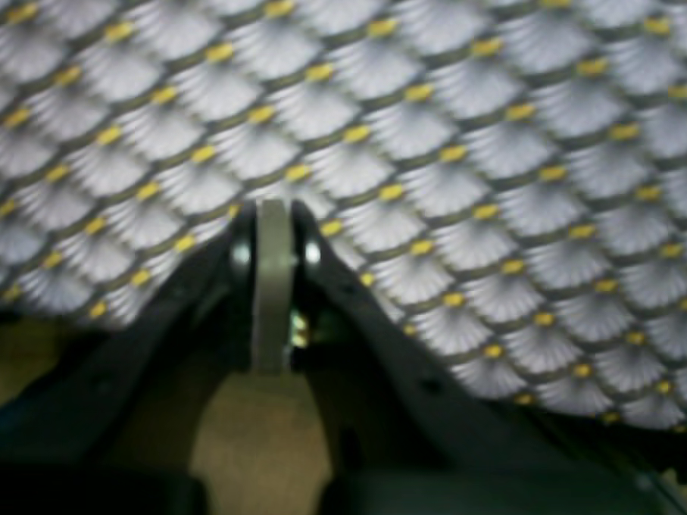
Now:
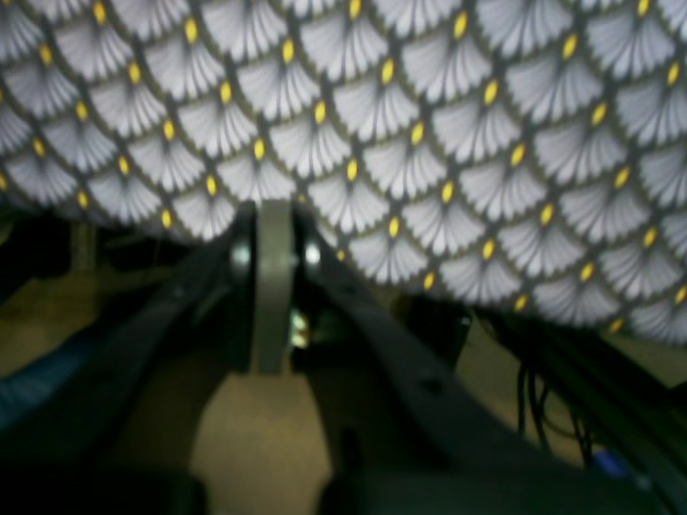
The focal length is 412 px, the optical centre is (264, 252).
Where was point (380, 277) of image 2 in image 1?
hidden
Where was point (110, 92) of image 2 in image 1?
[34, 187]
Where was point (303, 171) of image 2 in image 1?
hidden
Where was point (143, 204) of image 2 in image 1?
[71, 290]
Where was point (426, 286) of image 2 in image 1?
hidden
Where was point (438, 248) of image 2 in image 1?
hidden
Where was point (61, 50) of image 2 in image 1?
out of view
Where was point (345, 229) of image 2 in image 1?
hidden
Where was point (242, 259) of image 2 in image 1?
on the gripper
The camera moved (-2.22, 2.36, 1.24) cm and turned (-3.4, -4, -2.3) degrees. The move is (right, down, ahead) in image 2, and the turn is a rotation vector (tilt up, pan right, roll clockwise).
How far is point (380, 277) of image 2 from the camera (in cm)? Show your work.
Same point in image 1: hidden, so can't triangulate
Depth ≈ 17.8 cm
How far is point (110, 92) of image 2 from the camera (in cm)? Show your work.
Same point in image 1: (34, 187)
Lens distortion: small
Without the rotation = (34, 187) rotated by (3.4, 4, 2.3) degrees = (71, 156)
Parallax in y = 156 - 92 = 64 px
Pixels from centre = 156 - 252 = -96 px
Depth = (focal length · move down - pixels from centre · move ahead) / parallax = (412 · 2.36 - (-96) · 1.24) / 64 = (972.32 - (-119.04)) / 64 = 1091.36 / 64 = 17.1 cm
